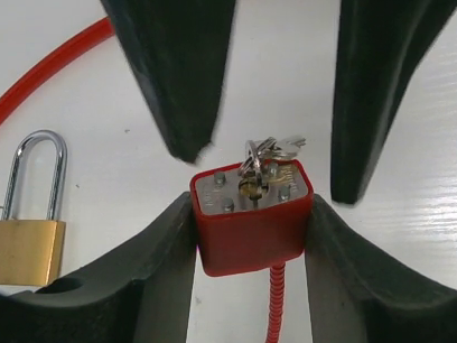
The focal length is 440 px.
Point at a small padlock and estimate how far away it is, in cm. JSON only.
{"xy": [26, 247], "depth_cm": 30.1}
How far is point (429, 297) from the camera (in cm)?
6.7
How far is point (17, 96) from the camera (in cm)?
35.0
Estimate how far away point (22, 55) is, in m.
0.366
